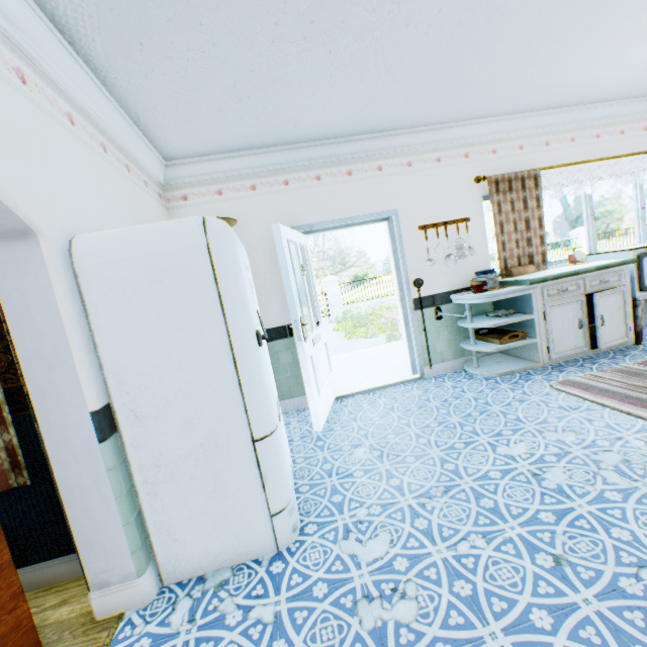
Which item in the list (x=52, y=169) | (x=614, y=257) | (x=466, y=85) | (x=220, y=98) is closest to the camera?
(x=52, y=169)

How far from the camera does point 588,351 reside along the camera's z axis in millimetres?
3998

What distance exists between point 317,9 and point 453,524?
3.24 m

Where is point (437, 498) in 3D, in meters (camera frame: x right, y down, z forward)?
(0.76, 1.16, 2.15)

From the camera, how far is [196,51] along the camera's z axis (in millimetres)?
2150

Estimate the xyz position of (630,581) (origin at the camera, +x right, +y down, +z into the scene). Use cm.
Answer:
(135, 114, 142)

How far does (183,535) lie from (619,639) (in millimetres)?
2038

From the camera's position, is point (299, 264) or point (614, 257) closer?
point (299, 264)

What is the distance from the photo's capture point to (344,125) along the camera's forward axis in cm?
359

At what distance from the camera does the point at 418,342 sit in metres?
4.39

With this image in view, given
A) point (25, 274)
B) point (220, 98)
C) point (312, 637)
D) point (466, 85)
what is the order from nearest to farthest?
point (312, 637) → point (25, 274) → point (220, 98) → point (466, 85)

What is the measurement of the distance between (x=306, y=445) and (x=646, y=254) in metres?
4.75

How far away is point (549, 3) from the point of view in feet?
7.68

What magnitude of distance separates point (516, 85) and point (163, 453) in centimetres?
468

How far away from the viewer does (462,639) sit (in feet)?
4.36

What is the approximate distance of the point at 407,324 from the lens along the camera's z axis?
441 cm

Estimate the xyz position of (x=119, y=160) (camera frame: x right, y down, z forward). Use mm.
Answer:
(-1671, -1340, 2654)

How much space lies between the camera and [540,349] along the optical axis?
3.89m

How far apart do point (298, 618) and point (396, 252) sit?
12.4 ft

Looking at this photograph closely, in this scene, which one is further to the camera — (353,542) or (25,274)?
(353,542)

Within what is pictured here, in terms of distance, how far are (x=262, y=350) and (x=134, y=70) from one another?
6.93ft

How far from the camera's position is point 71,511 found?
168cm

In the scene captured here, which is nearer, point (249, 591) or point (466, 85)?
point (249, 591)
